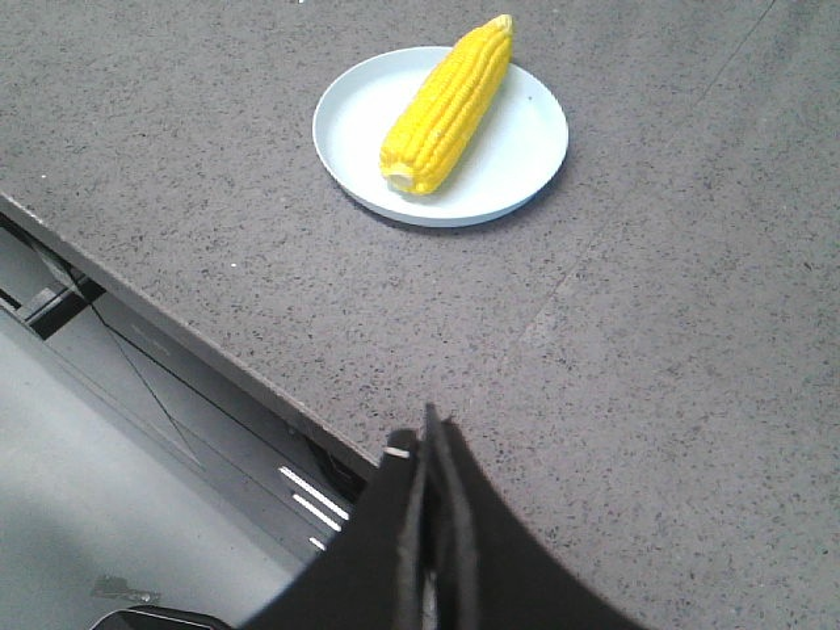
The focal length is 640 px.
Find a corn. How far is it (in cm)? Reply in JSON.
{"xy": [446, 104], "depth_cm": 43.7}
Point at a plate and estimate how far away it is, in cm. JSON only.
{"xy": [356, 125], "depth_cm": 49.0}
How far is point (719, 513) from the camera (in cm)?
33.4
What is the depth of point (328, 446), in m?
0.374
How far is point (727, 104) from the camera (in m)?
0.525
